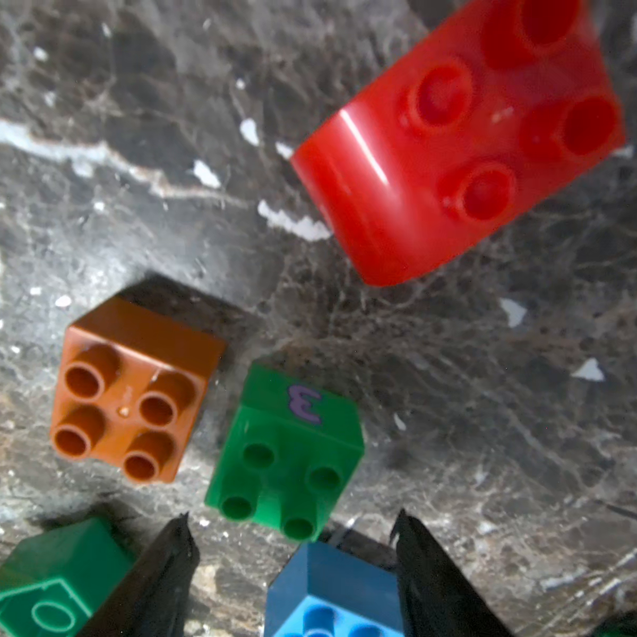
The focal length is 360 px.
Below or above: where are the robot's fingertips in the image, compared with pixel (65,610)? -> above
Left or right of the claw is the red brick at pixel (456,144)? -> right
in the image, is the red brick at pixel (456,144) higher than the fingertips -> yes
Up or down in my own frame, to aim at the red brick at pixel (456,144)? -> up
